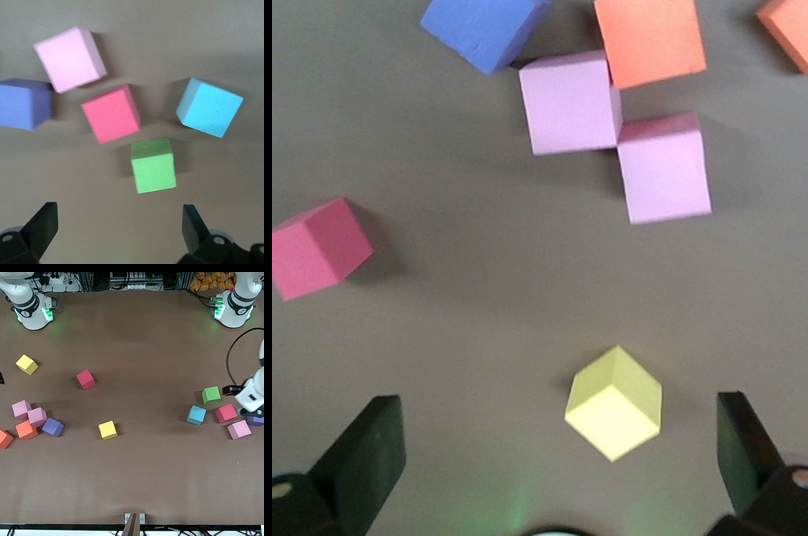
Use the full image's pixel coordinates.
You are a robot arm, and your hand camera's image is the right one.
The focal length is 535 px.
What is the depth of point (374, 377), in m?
0.562
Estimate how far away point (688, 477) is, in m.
0.558
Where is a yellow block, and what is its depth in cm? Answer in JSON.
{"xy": [613, 403], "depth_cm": 46.3}
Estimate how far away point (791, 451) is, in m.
0.528
